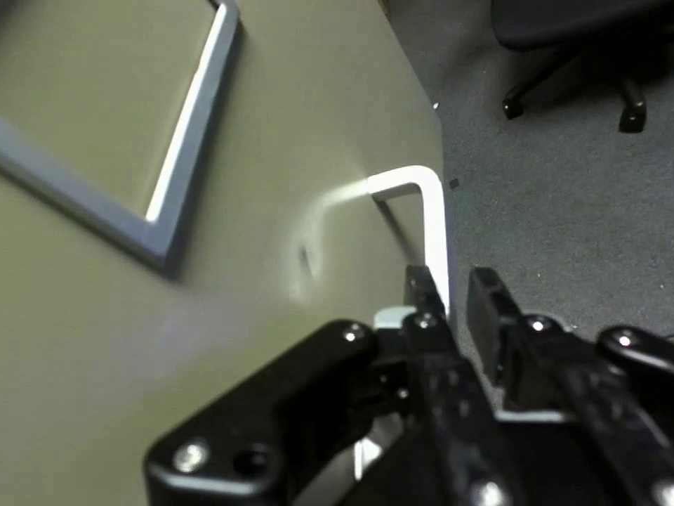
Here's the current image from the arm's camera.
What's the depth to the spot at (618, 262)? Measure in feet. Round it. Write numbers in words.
four feet

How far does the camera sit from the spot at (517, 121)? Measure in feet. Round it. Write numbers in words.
six feet

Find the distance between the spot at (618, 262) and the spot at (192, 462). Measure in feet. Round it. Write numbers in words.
five feet

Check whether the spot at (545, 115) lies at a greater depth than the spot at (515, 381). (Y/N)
Y

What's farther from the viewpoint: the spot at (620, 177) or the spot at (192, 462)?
the spot at (620, 177)

